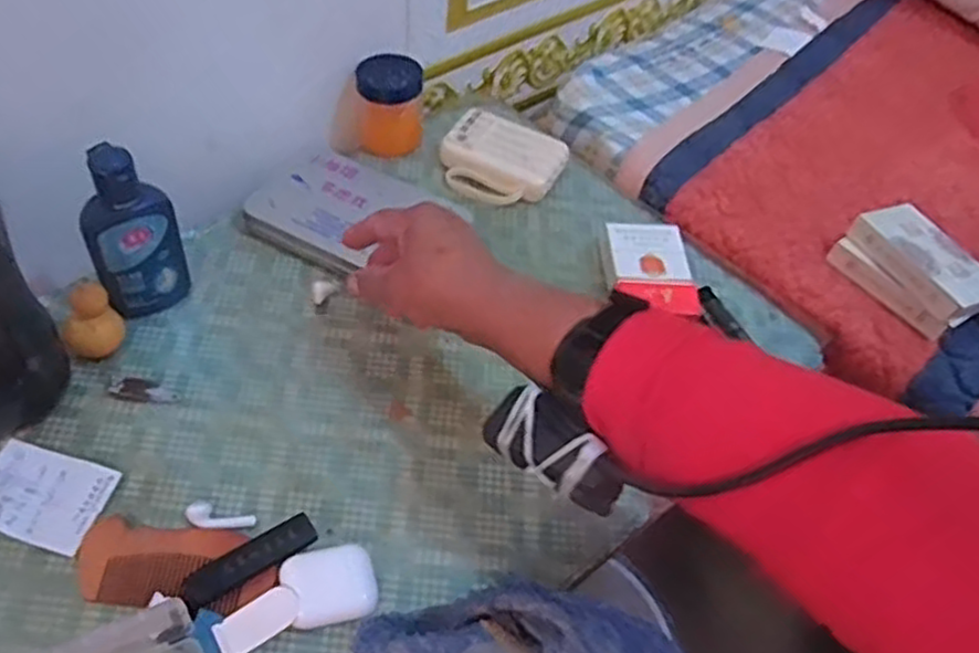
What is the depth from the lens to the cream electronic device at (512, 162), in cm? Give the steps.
Edges: (442, 137), (554, 185)
Actual size across the line of sight ≈ 10.2 cm
Size in pixels = √((554 - 442)² + (185 - 137)²) = 122 px
Focal length ≈ 780 px
Distance = focal length × actual size / size in pixels = 780 × 10.2 / 122 = 65.2 cm
